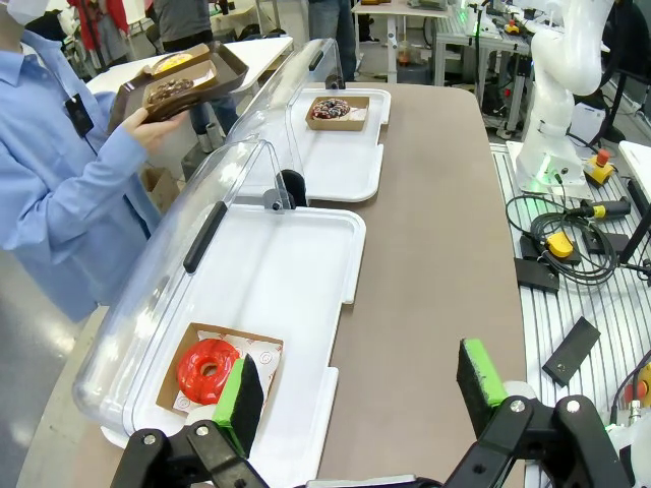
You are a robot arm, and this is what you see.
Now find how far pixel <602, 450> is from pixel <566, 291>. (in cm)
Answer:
Approximately 73.0 cm.
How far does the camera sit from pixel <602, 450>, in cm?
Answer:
Approximately 6.9 cm.
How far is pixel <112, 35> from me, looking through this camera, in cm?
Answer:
Approximately 239.7 cm.
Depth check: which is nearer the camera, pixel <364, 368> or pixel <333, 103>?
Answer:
Pixel <364, 368>.
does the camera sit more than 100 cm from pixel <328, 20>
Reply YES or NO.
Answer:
YES.
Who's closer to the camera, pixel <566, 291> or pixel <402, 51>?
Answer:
Pixel <566, 291>.
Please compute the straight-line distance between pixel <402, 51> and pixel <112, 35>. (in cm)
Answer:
Approximately 241.0 cm.
